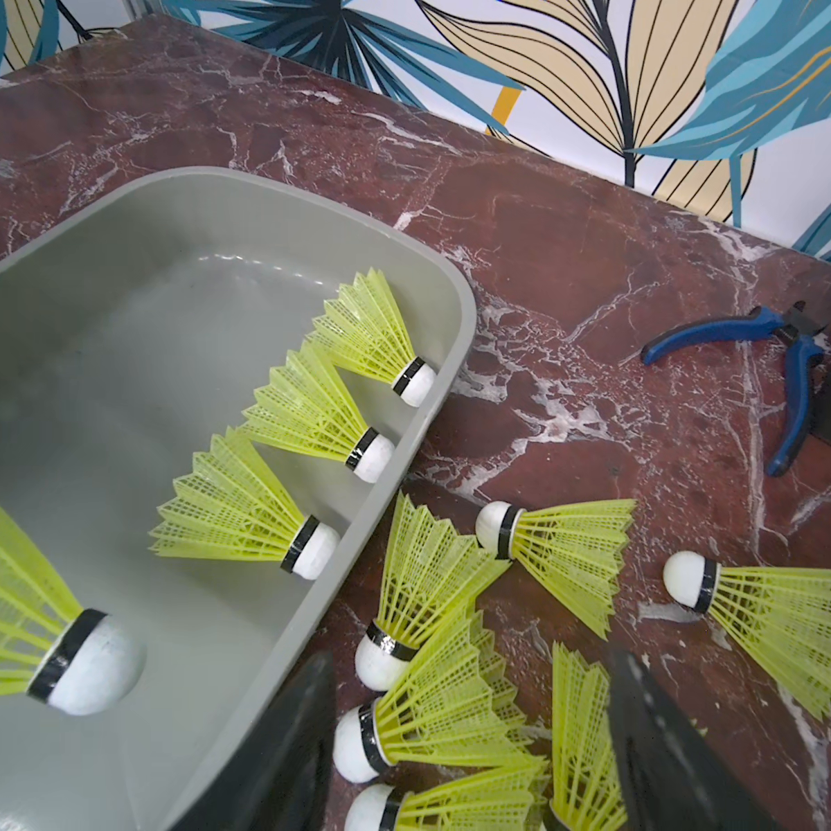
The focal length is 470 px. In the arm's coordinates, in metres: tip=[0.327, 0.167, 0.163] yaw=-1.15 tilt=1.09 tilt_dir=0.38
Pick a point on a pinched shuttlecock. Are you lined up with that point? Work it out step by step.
Pinched shuttlecock: at (305, 417)
Where the gripper would land if lowered straight down: (449, 721)
Offset right in the picture ≈ -0.082 m
Offset up in the picture ≈ 0.126 m
Picture right, in the arm's axes = (cos(yaw), sin(yaw)) = (cos(-1.15), sin(-1.15)) = (0.408, -0.913)
Picture up, in the arm's axes = (-sin(yaw), cos(yaw)) = (0.913, 0.408)
Move = offset right · picture right + offset up · picture up = -0.082 · (0.408, -0.913) + 0.126 · (0.913, 0.408) = (0.082, 0.126) m
New position = tip + move = (0.327, 0.167) + (0.082, 0.126) = (0.409, 0.293) m
Length of the move = √(0.082² + 0.126²) = 0.150 m
Lined up (within 0.02 m)? 0.150 ≥ 0.02, so no
